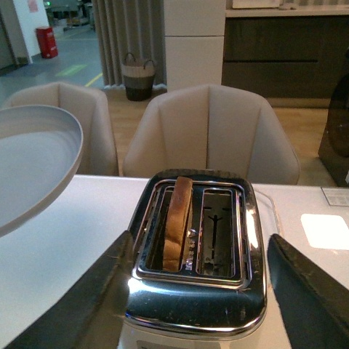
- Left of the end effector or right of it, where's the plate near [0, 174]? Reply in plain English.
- Relative to the end effector, the plate near [0, 174] falls on the left.
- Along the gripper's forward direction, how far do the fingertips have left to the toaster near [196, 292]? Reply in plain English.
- Looking down the gripper's axis, the fingertips are behind the toaster near [196, 292] by 10.3 cm.
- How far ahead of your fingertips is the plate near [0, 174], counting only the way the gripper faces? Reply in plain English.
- In the gripper's forward direction, the gap from the tips to the plate near [0, 174] measures 20.7 cm.
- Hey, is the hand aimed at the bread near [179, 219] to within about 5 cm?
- No.
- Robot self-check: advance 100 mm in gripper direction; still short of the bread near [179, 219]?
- Yes.
